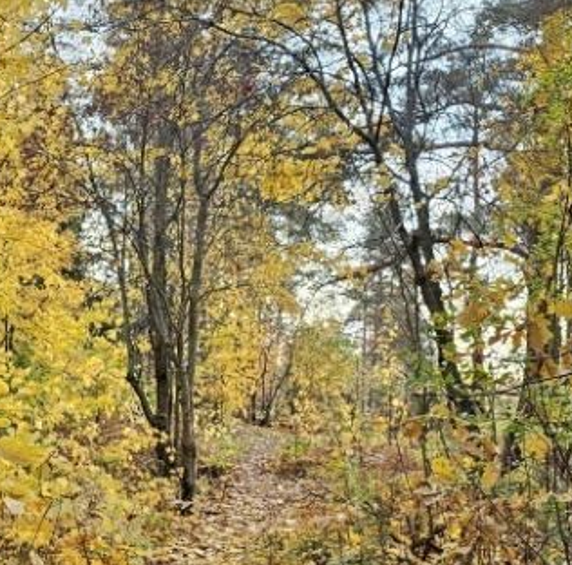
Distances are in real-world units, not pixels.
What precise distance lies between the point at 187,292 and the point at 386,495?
4971 mm

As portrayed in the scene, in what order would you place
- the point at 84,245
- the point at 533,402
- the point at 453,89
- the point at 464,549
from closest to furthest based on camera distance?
the point at 533,402 < the point at 464,549 < the point at 453,89 < the point at 84,245

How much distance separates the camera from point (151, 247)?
1310cm

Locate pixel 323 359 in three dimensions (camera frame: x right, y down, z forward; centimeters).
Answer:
(93, 198, 2335)

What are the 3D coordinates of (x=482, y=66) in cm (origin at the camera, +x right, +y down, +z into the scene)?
(214, -238, 979)

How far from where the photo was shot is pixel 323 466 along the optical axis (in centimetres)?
1276

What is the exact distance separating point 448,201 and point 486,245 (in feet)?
13.0

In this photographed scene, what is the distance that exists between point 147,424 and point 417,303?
5.30 meters

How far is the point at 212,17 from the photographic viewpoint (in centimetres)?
990

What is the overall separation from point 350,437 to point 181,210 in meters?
3.98

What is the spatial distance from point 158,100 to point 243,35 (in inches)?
110

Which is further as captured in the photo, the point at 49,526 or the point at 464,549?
the point at 464,549

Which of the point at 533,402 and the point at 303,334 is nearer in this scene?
the point at 533,402

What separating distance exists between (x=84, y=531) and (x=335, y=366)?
60.9 ft

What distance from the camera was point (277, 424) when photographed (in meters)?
24.8

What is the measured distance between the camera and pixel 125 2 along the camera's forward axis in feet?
37.1

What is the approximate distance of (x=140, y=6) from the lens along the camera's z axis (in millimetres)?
11086

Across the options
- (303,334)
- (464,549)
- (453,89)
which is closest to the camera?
(464,549)

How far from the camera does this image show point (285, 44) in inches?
357

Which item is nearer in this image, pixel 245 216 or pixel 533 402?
pixel 533 402

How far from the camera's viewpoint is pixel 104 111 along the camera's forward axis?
12.0 metres

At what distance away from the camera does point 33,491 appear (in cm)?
285

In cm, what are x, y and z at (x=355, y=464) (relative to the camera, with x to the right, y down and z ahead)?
(69, 183, 914)
